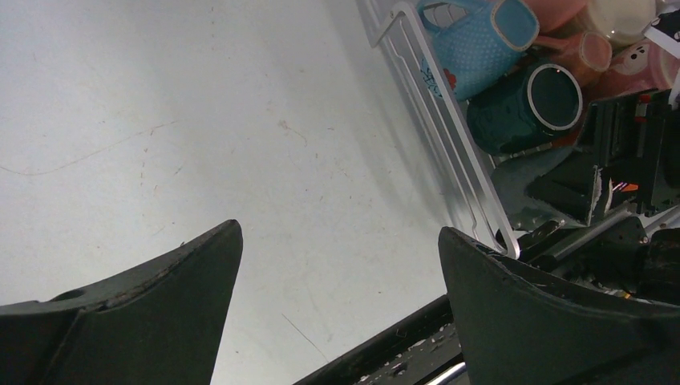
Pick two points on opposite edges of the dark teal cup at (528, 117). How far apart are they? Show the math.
Real size ≈ 7.8 cm
Edges: (509, 76), (541, 144)
Apparent size = √((541 - 509)² + (144 - 76)²) = 75 px
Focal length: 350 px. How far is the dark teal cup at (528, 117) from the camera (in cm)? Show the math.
Depth = focal length · real size / apparent size = 350 · 7.8 / 75 = 36.4 cm
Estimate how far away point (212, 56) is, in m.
0.383
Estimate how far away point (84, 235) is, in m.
0.333
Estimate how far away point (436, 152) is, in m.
0.447
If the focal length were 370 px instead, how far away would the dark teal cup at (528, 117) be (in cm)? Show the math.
Depth = focal length · real size / apparent size = 370 · 7.8 / 75 = 38.5 cm
